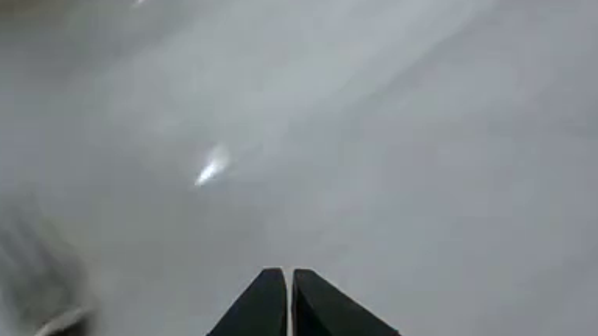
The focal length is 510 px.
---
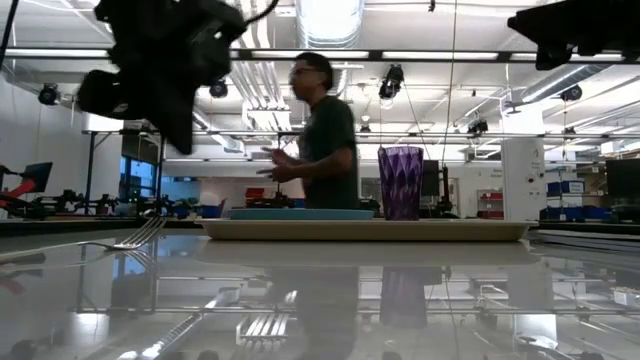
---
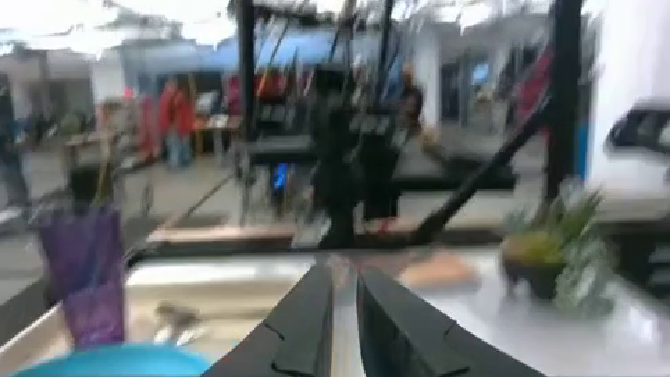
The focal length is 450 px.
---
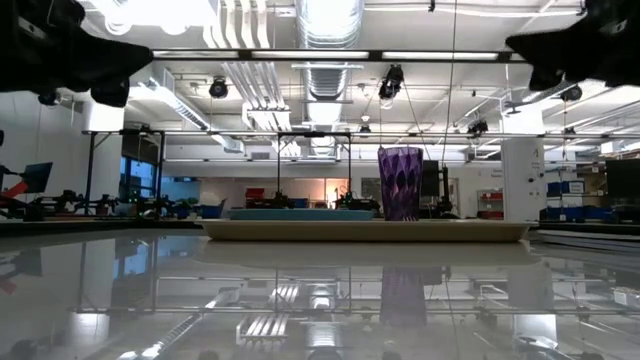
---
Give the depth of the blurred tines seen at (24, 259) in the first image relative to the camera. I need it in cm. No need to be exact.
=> That's 17 cm.
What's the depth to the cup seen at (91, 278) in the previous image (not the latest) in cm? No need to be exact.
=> 47 cm from the camera.
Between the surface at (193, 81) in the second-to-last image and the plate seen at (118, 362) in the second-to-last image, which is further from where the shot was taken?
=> It's the surface at (193, 81) in the second-to-last image.
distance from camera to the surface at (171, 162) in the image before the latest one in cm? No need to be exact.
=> The depth is 448 cm.
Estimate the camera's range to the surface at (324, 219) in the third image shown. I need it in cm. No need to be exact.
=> 73 cm from the camera.
